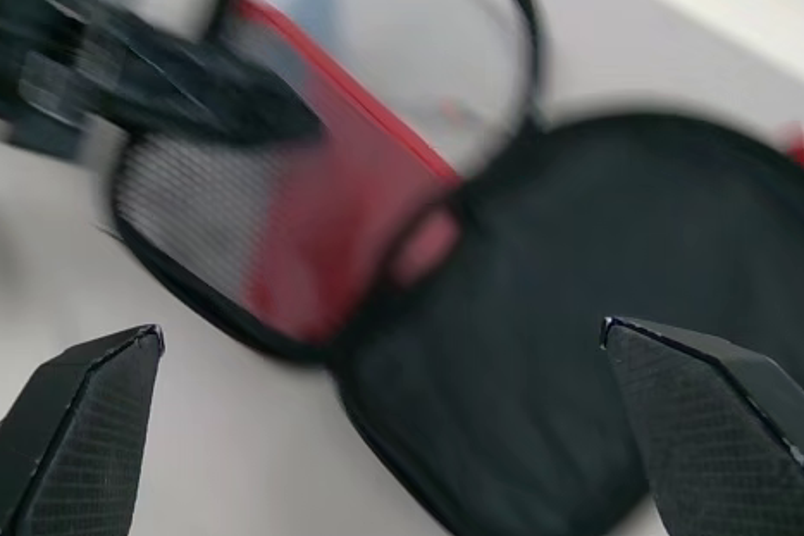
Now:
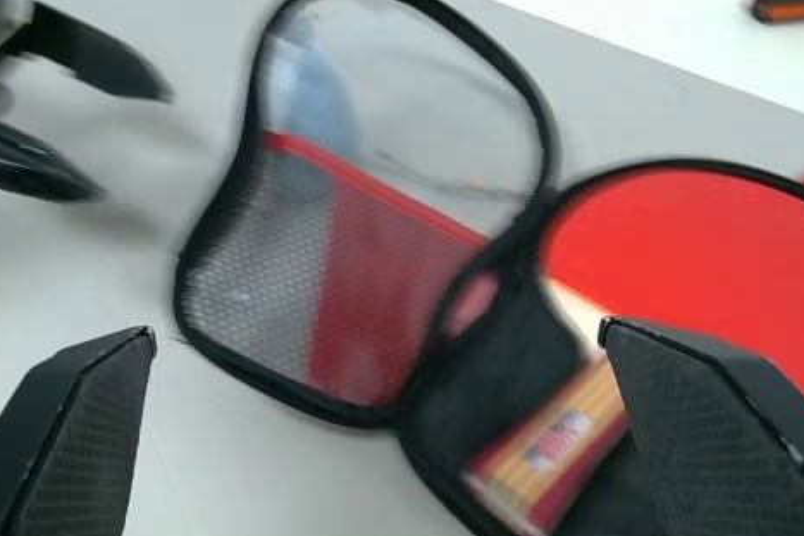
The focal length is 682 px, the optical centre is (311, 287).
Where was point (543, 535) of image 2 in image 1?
[476, 497]
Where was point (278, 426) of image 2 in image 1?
[210, 353]
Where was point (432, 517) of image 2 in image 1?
[368, 468]
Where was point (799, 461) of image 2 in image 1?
on the gripper
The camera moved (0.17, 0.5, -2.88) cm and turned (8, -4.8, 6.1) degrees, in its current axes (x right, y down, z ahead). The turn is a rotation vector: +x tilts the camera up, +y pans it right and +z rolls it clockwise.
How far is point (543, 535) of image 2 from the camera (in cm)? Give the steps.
In image 1: (476, 497)
Lens distortion: small
Without the rotation = (476, 497) rotated by (-8, 4.8, -6.1) degrees = (577, 590)
Parallax in y = 590 - 535 = 55 px
Pixels from centre = 590 - 287 = 303 px
Depth = (focal length × move down - pixels from centre × move ahead) / parallax = (682 × 0.5 - 303 × (-2.88)) / 55 = (341 - (-872.64)) / 55 = 1213.64 / 55 = 22.1 cm
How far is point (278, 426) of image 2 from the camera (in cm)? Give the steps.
In image 1: (210, 353)
Lens distortion: small
Without the rotation = (210, 353) rotated by (-8, 4.8, -6.1) degrees = (279, 458)
Parallax in y = 458 - 426 = 32 px
Pixels from centre = 458 - 287 = 171 px
Depth = (focal length × move down - pixels from centre × move ahead) / parallax = (682 × 0.5 - 171 × (-2.88)) / 32 = (341 - (-492.48)) / 32 = 833.48 / 32 = 26.0 cm
